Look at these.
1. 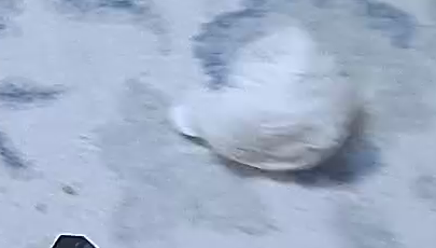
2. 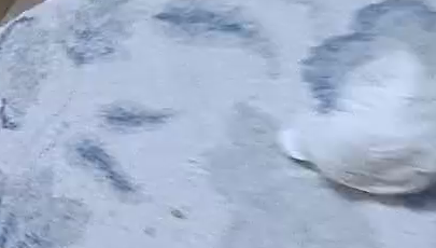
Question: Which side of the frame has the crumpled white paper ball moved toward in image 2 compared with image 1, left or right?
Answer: right

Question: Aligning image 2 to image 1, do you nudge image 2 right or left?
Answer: left

